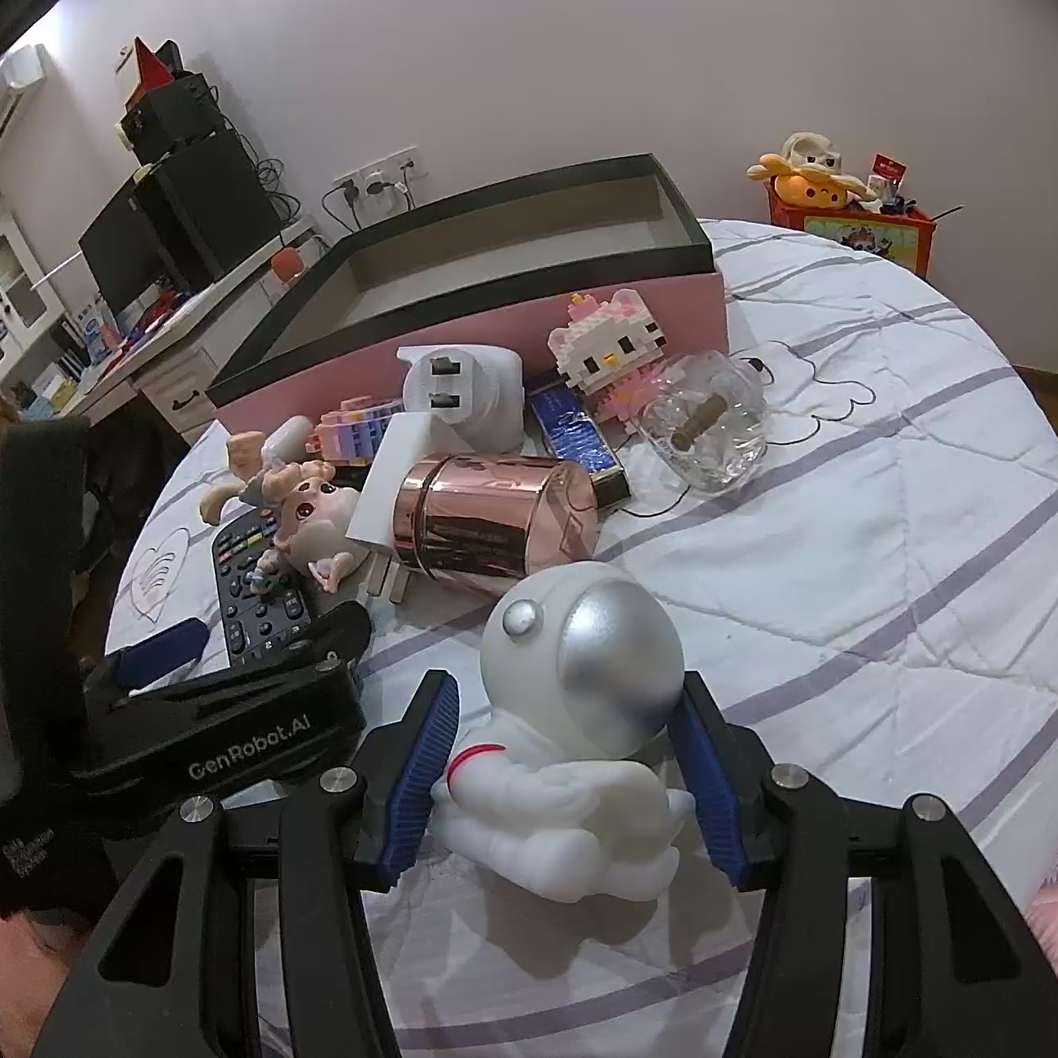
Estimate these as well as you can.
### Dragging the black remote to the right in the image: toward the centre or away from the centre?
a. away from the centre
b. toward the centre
b

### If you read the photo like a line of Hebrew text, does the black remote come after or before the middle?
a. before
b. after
b

